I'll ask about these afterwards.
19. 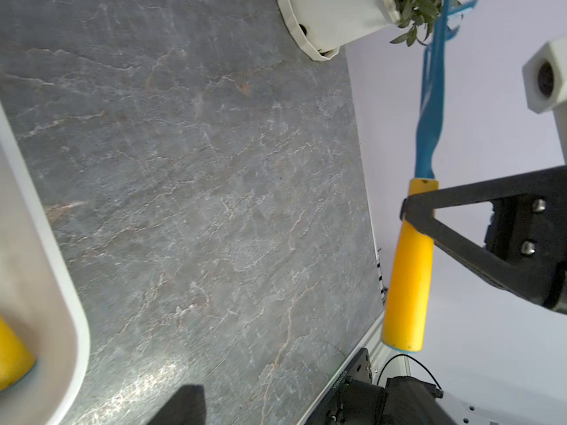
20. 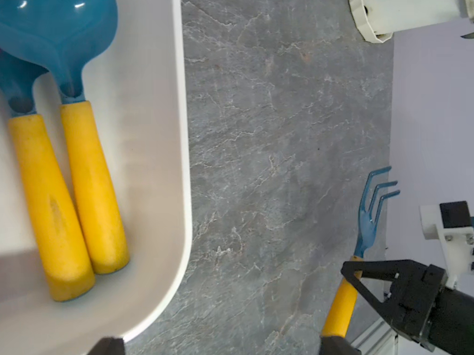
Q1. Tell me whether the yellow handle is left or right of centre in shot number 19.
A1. right

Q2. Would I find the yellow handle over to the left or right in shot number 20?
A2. left

